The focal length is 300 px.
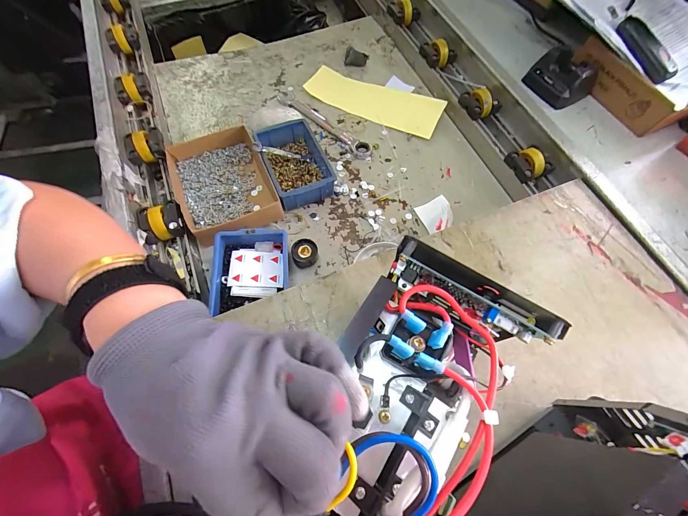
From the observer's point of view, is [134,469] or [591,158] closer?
[134,469]

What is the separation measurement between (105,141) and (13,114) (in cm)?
140.8

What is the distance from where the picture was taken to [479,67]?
581 millimetres

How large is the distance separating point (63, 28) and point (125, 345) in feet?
4.959

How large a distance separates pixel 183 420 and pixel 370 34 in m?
0.821

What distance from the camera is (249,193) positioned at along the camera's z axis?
491mm

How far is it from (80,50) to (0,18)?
218mm

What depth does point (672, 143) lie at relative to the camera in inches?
18.43

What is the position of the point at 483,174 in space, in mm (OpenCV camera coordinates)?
(236, -142, 511)

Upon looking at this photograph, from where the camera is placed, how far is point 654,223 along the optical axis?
408mm

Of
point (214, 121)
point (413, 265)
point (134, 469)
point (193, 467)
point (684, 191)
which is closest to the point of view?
point (193, 467)

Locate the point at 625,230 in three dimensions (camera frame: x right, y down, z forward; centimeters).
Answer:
(37.5, -3.6, 40.3)

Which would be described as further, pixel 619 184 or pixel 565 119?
pixel 565 119

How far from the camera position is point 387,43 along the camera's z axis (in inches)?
26.04

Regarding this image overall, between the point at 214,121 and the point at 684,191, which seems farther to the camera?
the point at 214,121

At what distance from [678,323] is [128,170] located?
0.738 meters

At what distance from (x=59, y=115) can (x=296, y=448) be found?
178.7 cm

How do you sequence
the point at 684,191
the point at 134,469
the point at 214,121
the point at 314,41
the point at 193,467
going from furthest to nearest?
the point at 314,41
the point at 214,121
the point at 684,191
the point at 134,469
the point at 193,467

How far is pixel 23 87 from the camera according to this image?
120.3 centimetres

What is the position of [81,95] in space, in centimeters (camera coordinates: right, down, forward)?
(-104.3, -64.5, 119.9)

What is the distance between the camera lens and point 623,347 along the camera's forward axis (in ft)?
1.118

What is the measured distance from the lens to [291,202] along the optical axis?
1.543 feet

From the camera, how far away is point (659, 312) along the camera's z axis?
1.173 ft
